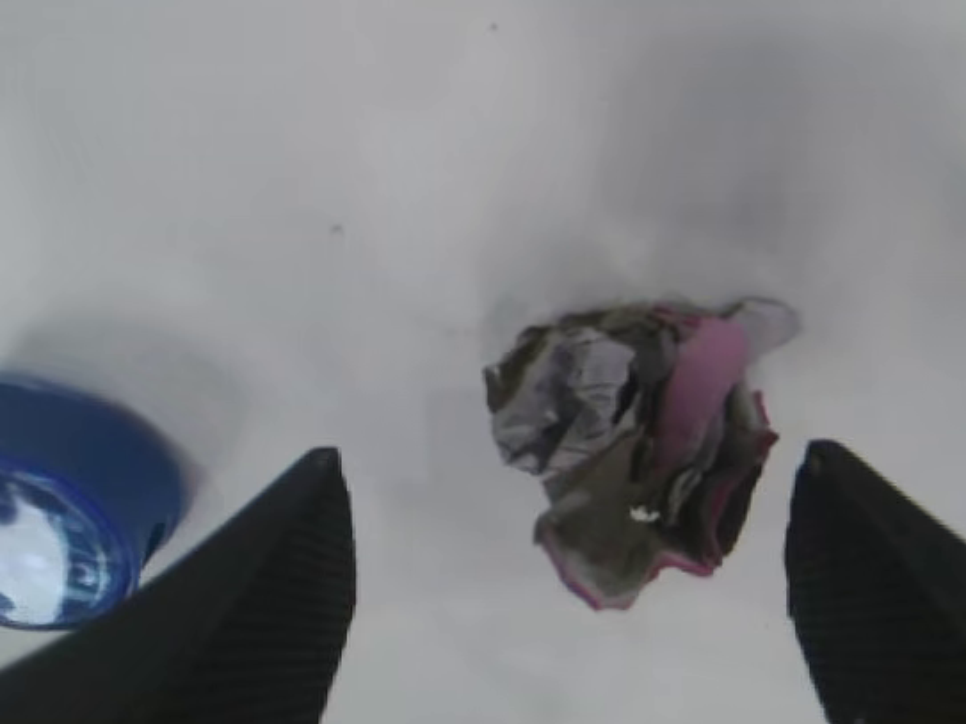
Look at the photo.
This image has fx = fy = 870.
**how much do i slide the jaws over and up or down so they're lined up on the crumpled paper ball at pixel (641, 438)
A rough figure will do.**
Right 1cm, up 1cm

